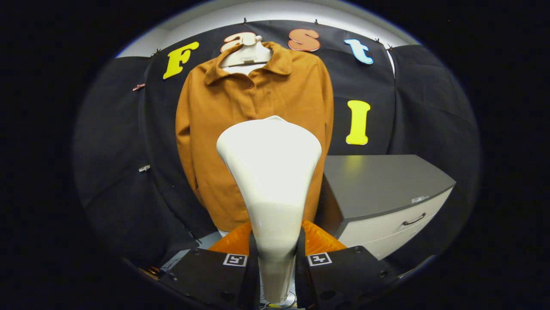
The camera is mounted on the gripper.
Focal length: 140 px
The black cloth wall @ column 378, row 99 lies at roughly 654 millimetres from the camera.
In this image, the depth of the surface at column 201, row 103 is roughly 289 millimetres.
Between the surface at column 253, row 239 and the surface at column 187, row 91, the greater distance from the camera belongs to the surface at column 187, row 91.
